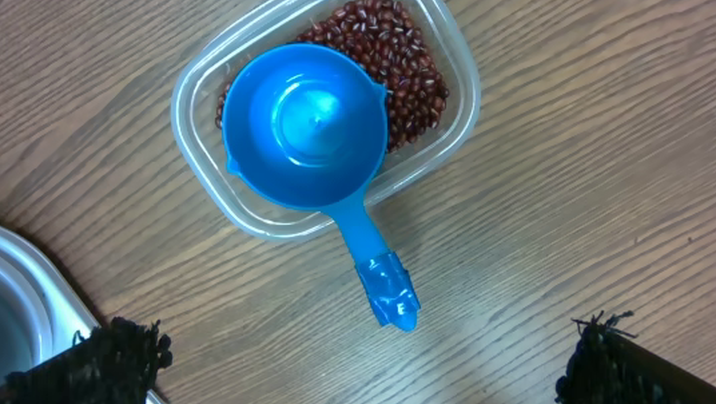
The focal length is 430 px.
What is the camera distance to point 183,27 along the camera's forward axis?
0.940 feet

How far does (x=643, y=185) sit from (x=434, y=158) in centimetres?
19.3

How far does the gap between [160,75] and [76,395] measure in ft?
0.87

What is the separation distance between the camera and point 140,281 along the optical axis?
12.95 inches

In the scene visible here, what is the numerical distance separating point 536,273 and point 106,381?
31.6cm

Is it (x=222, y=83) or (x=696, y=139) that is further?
(x=696, y=139)

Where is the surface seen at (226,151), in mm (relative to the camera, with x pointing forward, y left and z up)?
(245, 74, 28)

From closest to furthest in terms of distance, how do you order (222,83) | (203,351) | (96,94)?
(222,83) < (96,94) < (203,351)

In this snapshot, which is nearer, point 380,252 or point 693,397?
point 693,397

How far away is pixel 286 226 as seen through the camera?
249 millimetres

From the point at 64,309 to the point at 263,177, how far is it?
18.7 centimetres

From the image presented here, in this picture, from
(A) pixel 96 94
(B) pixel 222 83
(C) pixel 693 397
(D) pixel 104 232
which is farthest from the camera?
(D) pixel 104 232

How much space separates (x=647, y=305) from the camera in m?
0.34

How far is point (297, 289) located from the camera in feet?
1.09

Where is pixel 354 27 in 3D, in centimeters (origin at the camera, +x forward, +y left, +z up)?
(24.9, 0.2, 10.2)

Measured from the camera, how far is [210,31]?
28.8 centimetres

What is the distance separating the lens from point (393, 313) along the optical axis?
25.1 cm

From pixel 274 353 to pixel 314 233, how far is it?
146 mm

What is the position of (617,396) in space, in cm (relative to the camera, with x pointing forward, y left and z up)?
(8.0, -4.8, -3.6)

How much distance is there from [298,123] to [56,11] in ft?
0.59

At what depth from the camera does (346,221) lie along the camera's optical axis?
239mm

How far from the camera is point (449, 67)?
0.23m

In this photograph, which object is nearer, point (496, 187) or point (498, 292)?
point (496, 187)
